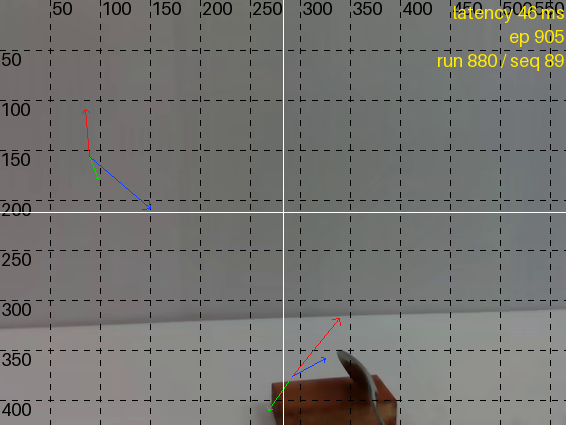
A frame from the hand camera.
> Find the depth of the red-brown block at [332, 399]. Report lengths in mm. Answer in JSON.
{"answer_mm": 277}
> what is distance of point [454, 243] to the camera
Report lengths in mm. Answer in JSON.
{"answer_mm": 447}
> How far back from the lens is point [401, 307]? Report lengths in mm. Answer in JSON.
{"answer_mm": 456}
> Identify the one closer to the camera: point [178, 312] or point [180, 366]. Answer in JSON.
{"answer": "point [180, 366]"}
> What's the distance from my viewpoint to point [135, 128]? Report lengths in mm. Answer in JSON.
{"answer_mm": 400}
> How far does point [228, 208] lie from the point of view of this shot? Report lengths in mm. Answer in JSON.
{"answer_mm": 422}
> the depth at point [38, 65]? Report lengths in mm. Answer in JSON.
{"answer_mm": 379}
